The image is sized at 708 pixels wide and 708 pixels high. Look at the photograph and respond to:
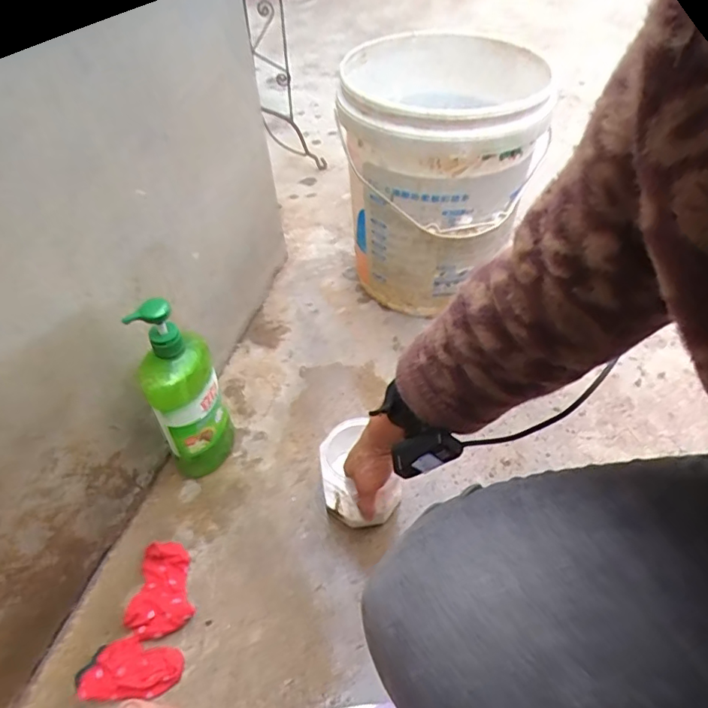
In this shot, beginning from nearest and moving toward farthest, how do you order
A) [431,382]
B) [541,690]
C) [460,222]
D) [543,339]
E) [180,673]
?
[541,690] → [543,339] → [431,382] → [180,673] → [460,222]

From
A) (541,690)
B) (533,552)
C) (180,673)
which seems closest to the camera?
(541,690)

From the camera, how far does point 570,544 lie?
27.3cm

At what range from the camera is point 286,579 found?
0.637 m

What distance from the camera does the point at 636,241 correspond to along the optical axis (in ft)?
0.857

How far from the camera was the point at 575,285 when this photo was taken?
30.4 cm

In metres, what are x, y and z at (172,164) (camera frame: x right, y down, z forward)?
(-0.229, -0.240, 0.679)

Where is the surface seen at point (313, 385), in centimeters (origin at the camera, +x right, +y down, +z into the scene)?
(-6.4, 4.8, 83.5)

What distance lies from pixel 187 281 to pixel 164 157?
165mm

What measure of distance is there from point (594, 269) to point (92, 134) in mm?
465

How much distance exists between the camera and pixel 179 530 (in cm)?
68.6

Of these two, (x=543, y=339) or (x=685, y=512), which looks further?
(x=543, y=339)

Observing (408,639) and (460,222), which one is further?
(460,222)

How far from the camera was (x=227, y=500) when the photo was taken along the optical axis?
0.709m

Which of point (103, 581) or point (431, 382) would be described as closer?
point (431, 382)

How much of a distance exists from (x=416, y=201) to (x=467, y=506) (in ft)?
1.769

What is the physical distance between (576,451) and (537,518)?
1.663ft

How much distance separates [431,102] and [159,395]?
66.4 cm

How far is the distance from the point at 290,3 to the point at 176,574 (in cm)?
212.2

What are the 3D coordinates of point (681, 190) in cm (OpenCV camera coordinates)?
(12.5, -6.2, 20.5)

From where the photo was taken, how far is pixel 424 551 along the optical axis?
0.283 meters

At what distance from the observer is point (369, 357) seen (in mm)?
865

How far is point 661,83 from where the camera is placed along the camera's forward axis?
0.201m
